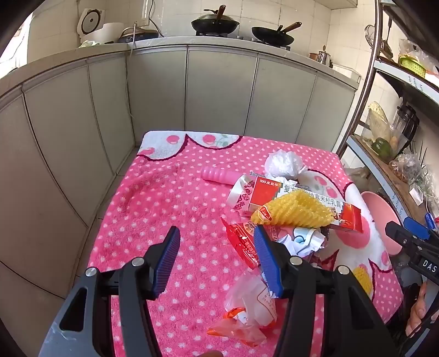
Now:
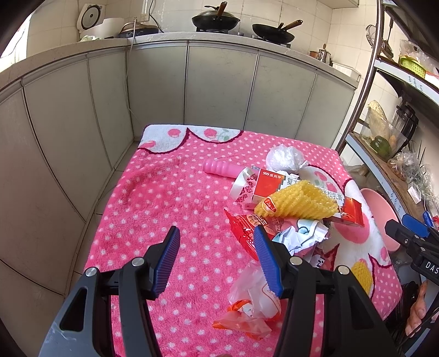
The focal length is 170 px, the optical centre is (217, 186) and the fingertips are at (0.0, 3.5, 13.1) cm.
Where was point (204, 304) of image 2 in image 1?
[200, 311]
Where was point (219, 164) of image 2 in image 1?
[217, 171]
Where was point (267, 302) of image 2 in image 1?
[261, 310]
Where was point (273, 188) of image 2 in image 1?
[269, 196]
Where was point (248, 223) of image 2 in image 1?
[244, 232]
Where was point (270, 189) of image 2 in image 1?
[266, 197]
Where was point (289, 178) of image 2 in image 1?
[286, 185]
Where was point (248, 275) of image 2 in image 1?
[244, 283]
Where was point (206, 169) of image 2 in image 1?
[204, 176]
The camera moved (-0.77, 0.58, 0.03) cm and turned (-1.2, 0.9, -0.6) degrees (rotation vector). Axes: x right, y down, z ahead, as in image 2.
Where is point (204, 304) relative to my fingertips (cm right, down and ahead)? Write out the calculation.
Same point in image 1: (200, 311)
Lens distortion: too large to triangulate
Estimated depth: about 14.7 cm
Right of the camera: about -1.4 cm
Down from the camera: about 12.4 cm
Offset = (right, down, depth) - fingertips = (-1.4, 12.4, 14.7) - (0.0, 3.5, 13.1) = (-1.4, 8.9, 1.6) cm
Would the fingertips close on that exact spot? no
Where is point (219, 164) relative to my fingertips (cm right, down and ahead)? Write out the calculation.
Same point in image 1: (217, 171)
Lens distortion: small
With the camera's turn undone = (217, 171) rotated by (1.2, -0.9, 0.6) degrees = (215, 167)
Shift in x = 215 - 219 = -4 px, too small to triangulate
Estimated depth: about 27.4 cm
Right of the camera = (x - centre x) * depth / focal length = (219 - 217) * 27.4 / 170 = 0.3 cm
Down from the camera = (y - centre y) * depth / focal length = (164 - 186) * 27.4 / 170 = -3.5 cm
Offset = (right, down, depth) - fingertips = (0.3, -3.5, 27.4) - (0.0, 3.5, 13.1) = (0.3, -7.0, 14.3) cm
Would the fingertips close on that exact spot? no
